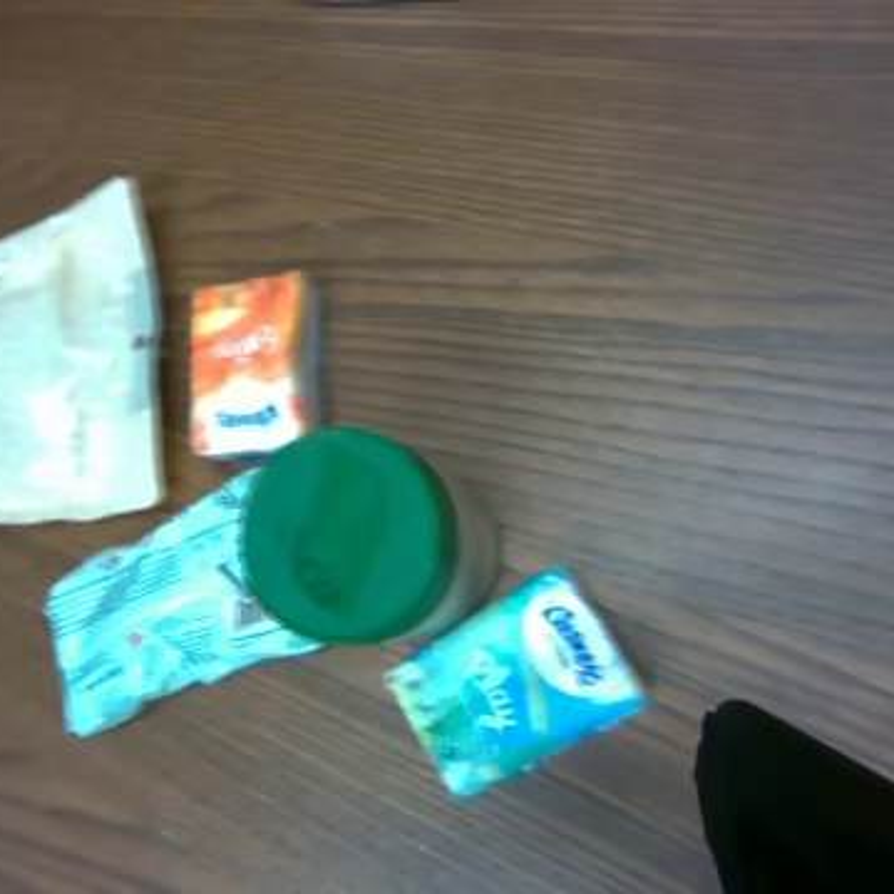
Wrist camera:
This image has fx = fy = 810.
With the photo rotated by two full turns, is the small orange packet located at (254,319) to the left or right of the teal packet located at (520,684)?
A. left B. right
A. left
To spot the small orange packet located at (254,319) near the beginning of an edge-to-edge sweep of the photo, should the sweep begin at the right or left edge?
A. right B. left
B. left
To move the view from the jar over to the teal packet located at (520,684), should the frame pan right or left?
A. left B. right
B. right
